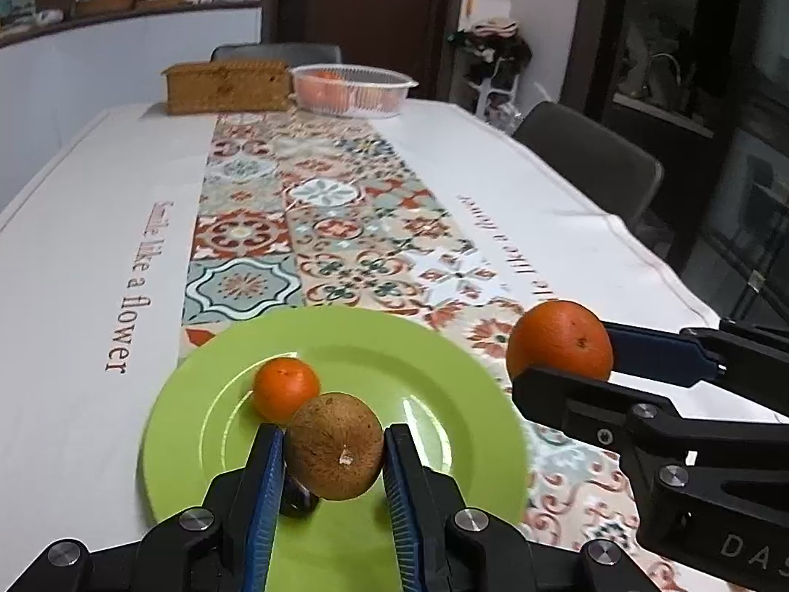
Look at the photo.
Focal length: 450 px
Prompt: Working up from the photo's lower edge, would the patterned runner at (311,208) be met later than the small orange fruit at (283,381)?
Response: yes

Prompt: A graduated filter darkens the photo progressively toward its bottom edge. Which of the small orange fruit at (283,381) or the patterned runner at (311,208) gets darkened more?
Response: the small orange fruit

